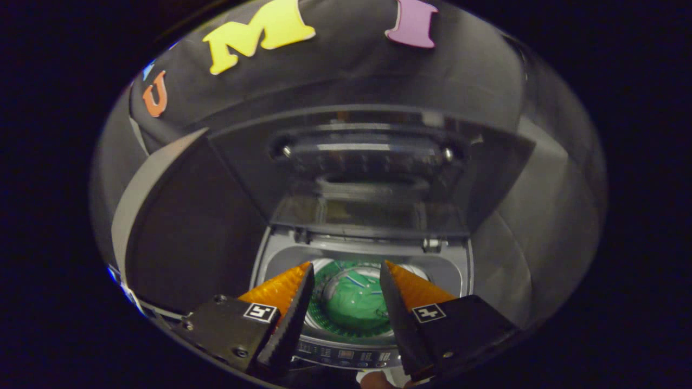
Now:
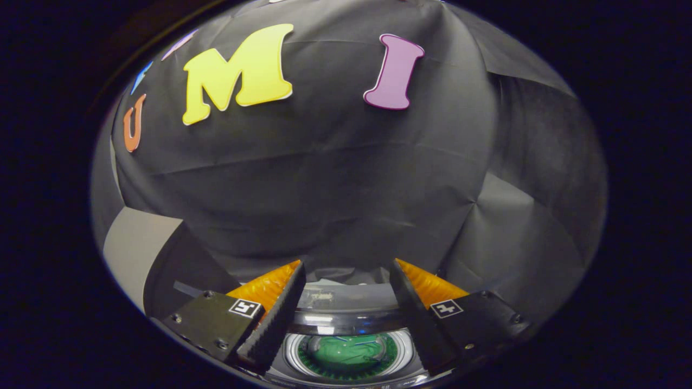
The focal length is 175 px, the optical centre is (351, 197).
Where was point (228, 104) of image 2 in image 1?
[254, 50]
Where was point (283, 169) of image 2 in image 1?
[312, 97]
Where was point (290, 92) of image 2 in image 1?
[313, 33]
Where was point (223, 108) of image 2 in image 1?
[250, 54]
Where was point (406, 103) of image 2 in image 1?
[431, 44]
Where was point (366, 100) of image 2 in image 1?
[388, 37]
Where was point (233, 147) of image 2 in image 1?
[262, 83]
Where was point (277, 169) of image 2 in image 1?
[307, 98]
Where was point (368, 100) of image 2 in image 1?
[391, 37]
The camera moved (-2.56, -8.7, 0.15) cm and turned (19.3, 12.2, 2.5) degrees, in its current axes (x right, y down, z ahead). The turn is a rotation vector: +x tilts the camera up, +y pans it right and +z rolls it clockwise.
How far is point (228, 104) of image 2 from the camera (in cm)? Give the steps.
Same point in image 1: (254, 50)
Lens distortion: too large to triangulate
Estimated depth: about 31.5 cm
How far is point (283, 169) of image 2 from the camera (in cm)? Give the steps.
Same point in image 1: (312, 97)
Lens distortion: too large to triangulate
Estimated depth: about 50.0 cm
